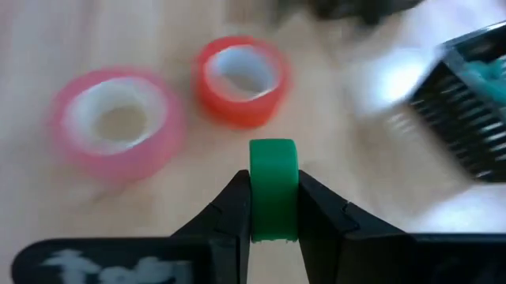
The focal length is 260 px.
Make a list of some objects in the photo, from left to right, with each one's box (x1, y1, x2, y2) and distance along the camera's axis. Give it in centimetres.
pink tape roll: [51, 68, 184, 182], 13.3 cm
red tape roll: [197, 36, 291, 128], 19.2 cm
black plastic basket: [410, 22, 506, 182], 17.8 cm

